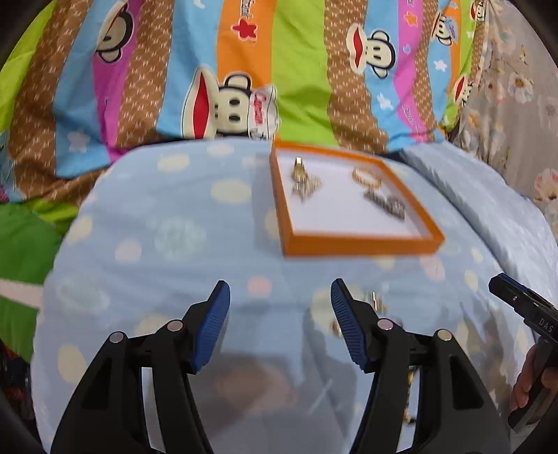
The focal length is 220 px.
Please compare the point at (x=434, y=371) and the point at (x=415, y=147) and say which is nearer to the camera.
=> point at (x=434, y=371)
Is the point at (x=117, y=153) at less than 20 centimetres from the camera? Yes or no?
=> no
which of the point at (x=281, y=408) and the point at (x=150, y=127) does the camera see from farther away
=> point at (x=150, y=127)
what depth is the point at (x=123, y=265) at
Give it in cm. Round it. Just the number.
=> 15
